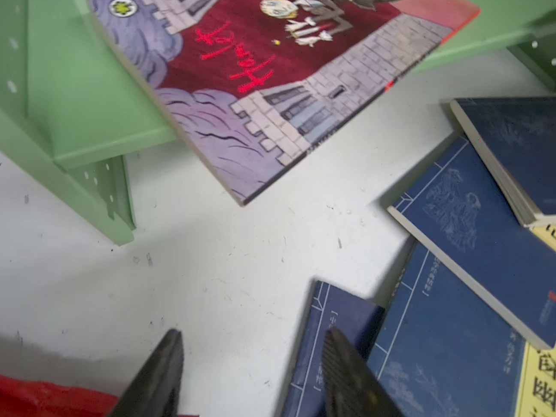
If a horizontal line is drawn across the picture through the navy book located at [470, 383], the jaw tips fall above it.
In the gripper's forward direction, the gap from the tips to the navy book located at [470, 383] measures 4.8 cm.
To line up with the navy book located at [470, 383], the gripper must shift right.
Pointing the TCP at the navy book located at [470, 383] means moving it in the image down.
